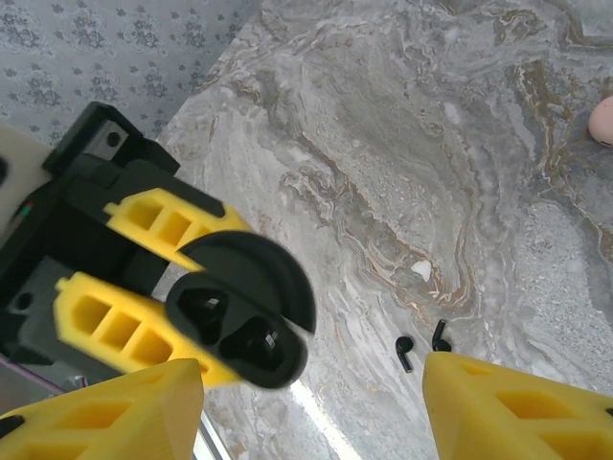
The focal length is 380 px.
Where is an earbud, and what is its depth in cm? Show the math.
Location: (403, 342)
Opposite edges: (404, 336), (404, 370)
Size in the image = 370 − 336 = 34 px
True size ≈ 3.1 cm
Distance = focal length × true size / size in the image = 380 × 3.1 / 34 = 34.6 cm
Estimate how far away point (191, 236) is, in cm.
12.6
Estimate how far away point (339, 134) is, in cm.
48.1
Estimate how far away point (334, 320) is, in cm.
40.3
